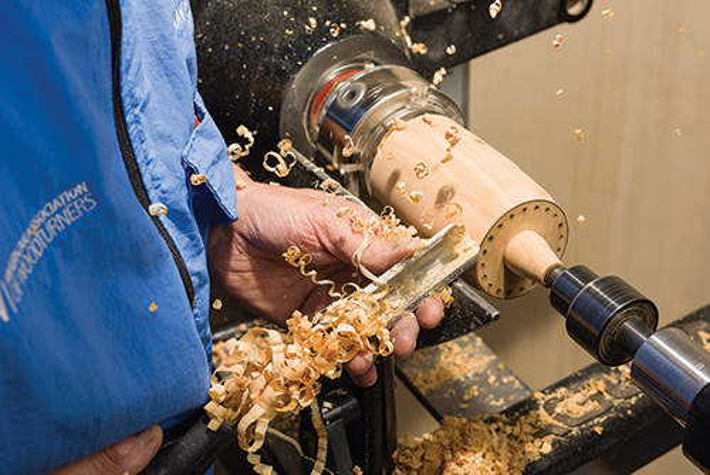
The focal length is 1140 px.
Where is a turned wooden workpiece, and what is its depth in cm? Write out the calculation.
Location: (472, 199)
Endpoints: (386, 134), (555, 265)
Size in the image = √((555 − 386)² + (265 − 134)²) = 214 px
Actual size ≈ 16.0 cm
Depth = focal length × actual size / size in the image = 1140 × 16.0 / 214 = 85.2 cm
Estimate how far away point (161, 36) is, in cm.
83.4
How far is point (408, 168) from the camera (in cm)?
88.1
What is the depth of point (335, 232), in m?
0.881
